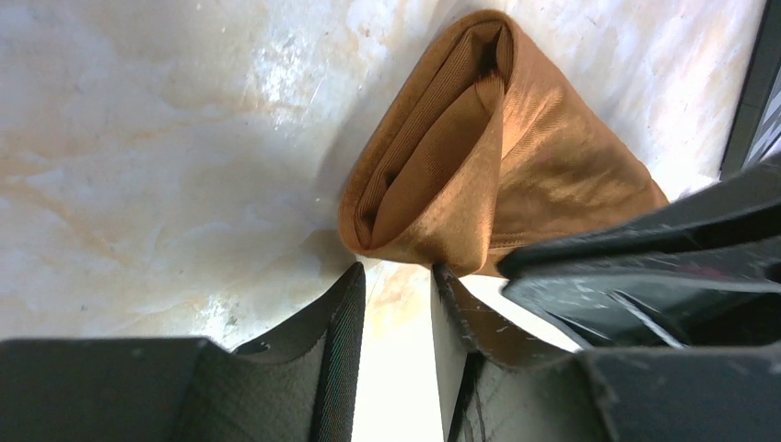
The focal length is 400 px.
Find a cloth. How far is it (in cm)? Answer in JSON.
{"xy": [495, 170], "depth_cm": 12.6}
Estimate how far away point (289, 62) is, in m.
0.096
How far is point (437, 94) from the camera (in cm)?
12.5
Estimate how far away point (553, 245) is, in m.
0.140
